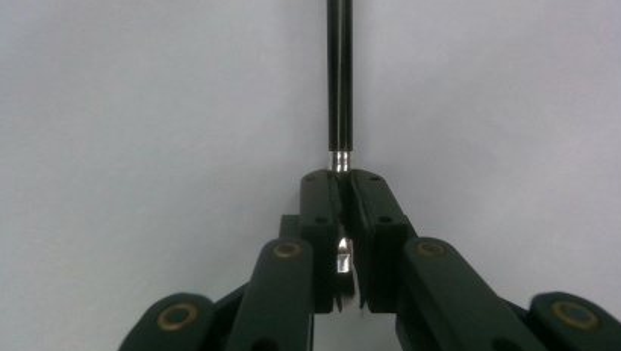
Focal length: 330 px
What distance separates the spot at (293, 289) from the camera?
2.3 inches.
i need the depth for the spot at (315, 115)
4.4 inches.
At what distance from the camera does the spot at (164, 112) appear?
4.3 inches.
what is distance of the spot at (114, 34) to the camera
4.1 inches.
How far away does the spot at (446, 93) sit from the point where this was shot?
4.6 inches.
